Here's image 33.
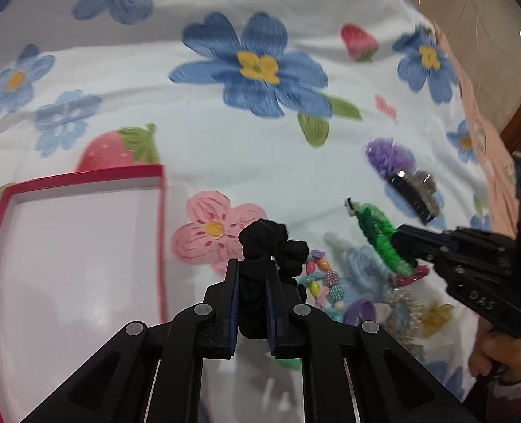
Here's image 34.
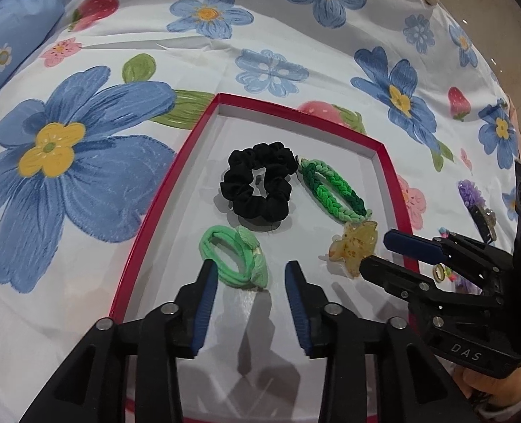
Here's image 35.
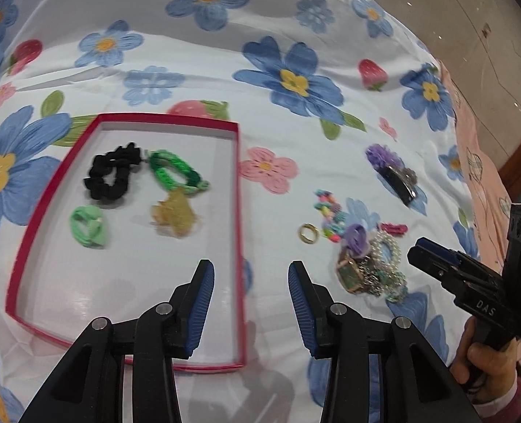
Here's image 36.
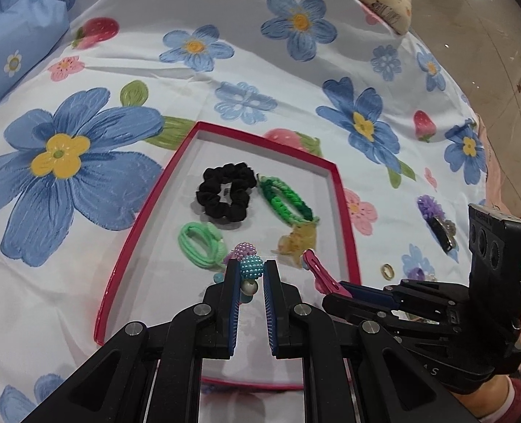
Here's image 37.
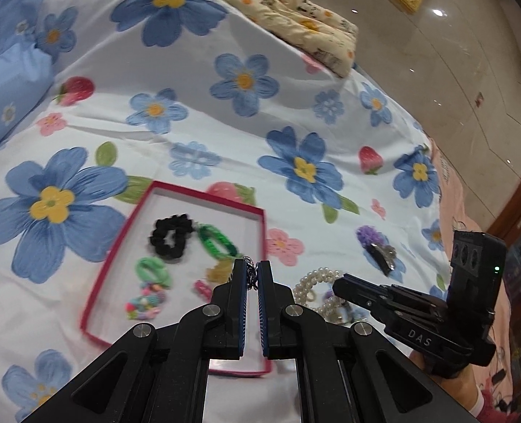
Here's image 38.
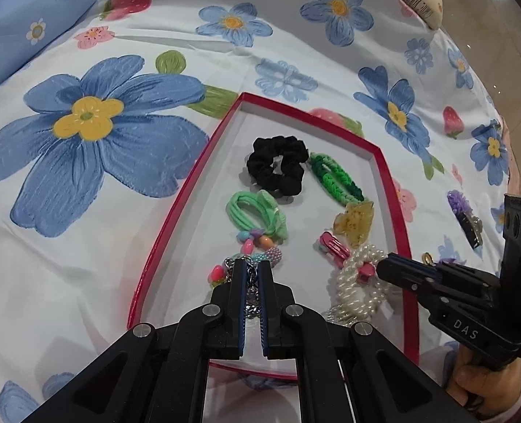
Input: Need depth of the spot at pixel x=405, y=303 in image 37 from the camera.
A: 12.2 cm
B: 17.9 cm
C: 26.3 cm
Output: B
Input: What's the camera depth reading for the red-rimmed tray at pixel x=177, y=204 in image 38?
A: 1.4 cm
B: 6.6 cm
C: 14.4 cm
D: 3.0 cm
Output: C
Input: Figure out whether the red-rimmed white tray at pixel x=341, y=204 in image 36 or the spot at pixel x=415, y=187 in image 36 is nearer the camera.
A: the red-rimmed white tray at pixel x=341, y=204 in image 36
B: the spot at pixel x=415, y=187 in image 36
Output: A
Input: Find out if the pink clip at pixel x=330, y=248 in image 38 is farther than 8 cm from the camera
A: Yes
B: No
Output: A
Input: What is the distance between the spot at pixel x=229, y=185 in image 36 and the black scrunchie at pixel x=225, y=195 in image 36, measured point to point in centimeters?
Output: 1.4 cm
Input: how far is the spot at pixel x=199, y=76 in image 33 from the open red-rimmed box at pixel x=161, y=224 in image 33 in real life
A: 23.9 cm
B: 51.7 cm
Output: A
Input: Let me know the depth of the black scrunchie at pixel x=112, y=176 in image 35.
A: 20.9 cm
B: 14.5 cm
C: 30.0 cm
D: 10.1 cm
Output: A
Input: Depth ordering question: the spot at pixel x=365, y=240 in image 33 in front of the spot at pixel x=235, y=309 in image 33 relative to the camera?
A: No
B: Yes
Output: A
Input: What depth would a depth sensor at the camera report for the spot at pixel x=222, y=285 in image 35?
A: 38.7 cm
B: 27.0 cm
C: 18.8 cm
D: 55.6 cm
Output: C
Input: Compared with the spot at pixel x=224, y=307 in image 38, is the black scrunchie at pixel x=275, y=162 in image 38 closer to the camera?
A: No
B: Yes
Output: A
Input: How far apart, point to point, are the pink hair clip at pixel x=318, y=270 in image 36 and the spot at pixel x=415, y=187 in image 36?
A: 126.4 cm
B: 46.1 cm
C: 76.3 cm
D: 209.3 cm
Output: B
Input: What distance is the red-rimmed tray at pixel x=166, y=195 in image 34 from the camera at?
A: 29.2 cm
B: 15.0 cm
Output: B
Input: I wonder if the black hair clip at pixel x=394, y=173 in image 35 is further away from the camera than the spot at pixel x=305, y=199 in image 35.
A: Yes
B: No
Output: A
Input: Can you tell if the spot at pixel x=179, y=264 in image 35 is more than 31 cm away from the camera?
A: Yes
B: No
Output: B
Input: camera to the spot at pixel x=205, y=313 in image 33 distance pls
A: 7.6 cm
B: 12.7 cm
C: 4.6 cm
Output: A
